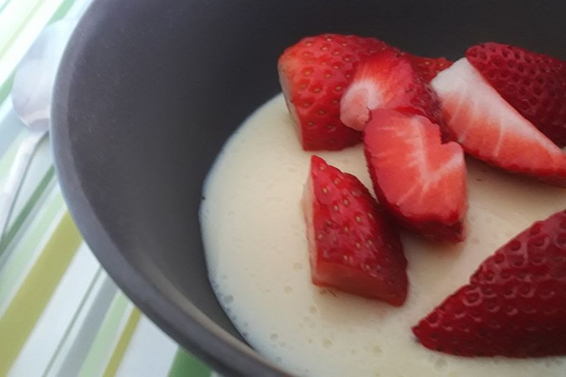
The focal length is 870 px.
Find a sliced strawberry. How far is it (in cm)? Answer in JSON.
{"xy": [351, 238], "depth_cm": 13.7}
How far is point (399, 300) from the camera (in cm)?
14.3
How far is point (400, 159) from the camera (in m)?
0.14
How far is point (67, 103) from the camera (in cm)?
12.5
